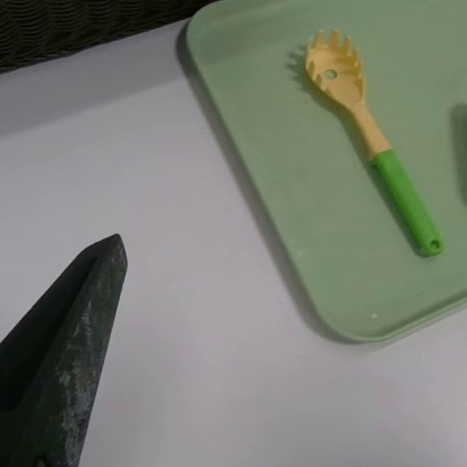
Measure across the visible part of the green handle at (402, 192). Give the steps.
Real size ≈ 7.5 cm
Opposite edges: (381, 153), (435, 254)
Size in pixels = √((435 − 381)² + (254 − 153)²) = 115 px
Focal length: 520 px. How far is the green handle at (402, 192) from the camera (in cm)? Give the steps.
Depth = focal length × real size / size in pixels = 520 × 7.5 / 115 = 33.9 cm
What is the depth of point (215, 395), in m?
0.29
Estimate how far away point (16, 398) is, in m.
0.08
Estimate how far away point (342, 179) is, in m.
0.34
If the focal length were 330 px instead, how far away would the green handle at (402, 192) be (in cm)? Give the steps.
Depth = focal length × real size / size in pixels = 330 × 7.5 / 115 = 21.5 cm
